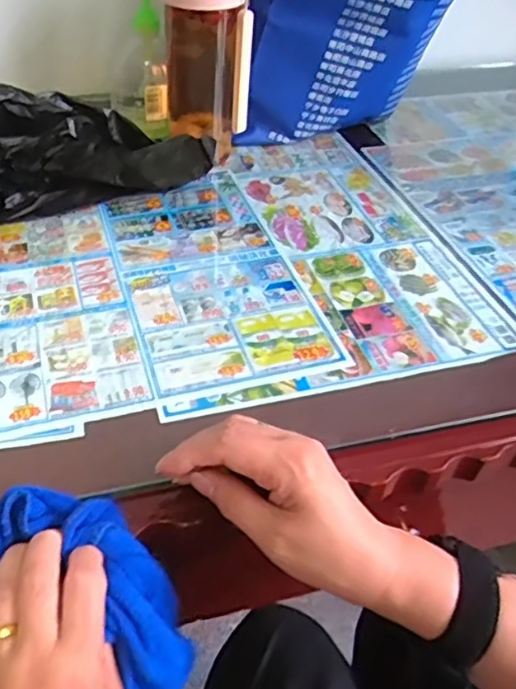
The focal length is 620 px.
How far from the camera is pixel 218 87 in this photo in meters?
0.61

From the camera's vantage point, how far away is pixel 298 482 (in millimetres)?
337

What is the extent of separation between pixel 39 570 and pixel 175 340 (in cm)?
20.0

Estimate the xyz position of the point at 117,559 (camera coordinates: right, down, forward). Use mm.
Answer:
(-77, 116, 351)

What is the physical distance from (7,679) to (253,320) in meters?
0.28

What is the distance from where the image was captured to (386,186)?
0.65m

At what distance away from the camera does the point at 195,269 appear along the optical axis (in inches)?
20.99

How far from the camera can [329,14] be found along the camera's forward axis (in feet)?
1.91

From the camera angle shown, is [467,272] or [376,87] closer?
[467,272]

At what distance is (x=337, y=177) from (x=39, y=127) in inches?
12.43

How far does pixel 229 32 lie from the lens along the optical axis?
1.846ft

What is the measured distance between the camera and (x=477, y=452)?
43.7cm

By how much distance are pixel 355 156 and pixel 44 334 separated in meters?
0.41

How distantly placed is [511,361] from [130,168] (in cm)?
36.9

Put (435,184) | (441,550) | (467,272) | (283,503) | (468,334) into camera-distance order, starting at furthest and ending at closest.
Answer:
(435,184) > (467,272) > (468,334) > (441,550) > (283,503)

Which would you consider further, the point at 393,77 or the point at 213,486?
the point at 393,77

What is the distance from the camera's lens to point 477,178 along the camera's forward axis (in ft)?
2.19

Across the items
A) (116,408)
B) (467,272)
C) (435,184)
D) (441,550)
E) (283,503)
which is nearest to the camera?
(283,503)

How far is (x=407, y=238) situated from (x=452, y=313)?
0.10m

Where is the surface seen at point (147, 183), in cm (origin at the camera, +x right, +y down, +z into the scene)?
(-10.5, -15.4, 57.8)

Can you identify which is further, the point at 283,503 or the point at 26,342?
the point at 26,342

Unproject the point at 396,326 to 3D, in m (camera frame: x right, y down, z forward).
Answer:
(0.107, -0.016, 0.504)

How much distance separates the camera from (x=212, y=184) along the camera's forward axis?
2.080 ft
